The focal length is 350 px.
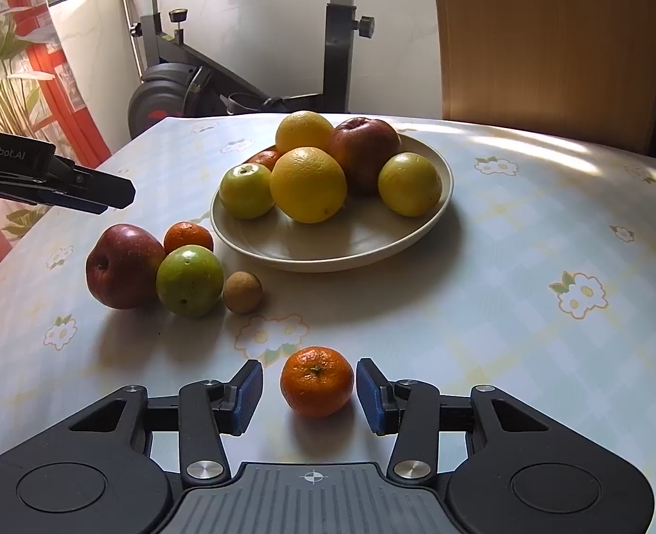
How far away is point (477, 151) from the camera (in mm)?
333

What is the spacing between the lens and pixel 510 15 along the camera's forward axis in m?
0.299

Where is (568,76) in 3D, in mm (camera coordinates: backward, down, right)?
(-318, -243, 306)

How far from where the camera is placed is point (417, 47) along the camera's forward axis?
0.875 meters

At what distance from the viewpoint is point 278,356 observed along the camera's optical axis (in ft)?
0.659

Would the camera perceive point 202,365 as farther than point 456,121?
No

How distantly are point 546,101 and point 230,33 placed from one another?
42.37 inches

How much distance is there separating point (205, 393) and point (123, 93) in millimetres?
1447

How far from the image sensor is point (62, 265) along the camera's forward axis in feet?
1.025

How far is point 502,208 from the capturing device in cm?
26.3

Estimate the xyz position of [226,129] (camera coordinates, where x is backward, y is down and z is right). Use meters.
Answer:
(-0.484, -0.206, -0.149)

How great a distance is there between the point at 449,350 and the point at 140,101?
3.901 ft

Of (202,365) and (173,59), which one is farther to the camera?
(173,59)

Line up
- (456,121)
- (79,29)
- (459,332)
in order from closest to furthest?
(459,332) → (456,121) → (79,29)

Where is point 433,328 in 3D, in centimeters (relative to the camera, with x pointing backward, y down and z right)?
(-19.7, 3.5, 6.1)

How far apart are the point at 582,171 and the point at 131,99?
4.054 feet

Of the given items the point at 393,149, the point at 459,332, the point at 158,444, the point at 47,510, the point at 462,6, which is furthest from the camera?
the point at 462,6

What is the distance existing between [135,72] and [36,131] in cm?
68.8

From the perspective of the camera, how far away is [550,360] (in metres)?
0.166

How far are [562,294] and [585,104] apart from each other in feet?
1.066

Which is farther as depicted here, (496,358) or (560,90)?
(560,90)

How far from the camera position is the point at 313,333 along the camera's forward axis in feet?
0.682

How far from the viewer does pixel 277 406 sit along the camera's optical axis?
0.177 meters
